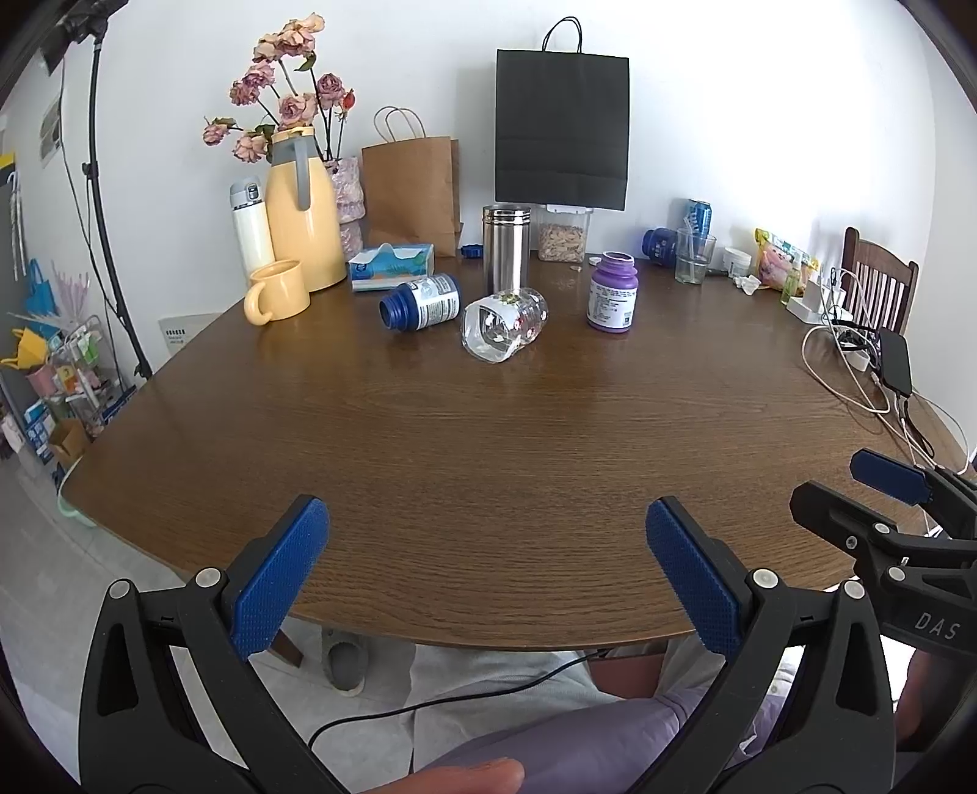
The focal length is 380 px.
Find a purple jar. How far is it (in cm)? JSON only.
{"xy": [612, 294], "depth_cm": 45.2}
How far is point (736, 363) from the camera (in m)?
0.429
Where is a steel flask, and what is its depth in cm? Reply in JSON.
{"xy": [505, 248], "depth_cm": 46.3}
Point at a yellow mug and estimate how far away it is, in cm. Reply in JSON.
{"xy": [276, 300], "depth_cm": 52.6}
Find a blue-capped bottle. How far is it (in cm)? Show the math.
Position in the image: (422, 301)
Endpoints: (380, 316), (459, 292)
Size in pixels = √((459 - 380)² + (316 - 292)²) = 83 px
Physical size ≈ 10.7 cm
Distance from the camera = focal length × physical size / size in pixels = 380 × 10.7 / 83 = 49.0 cm
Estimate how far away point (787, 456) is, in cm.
28.7
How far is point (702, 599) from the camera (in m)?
0.066
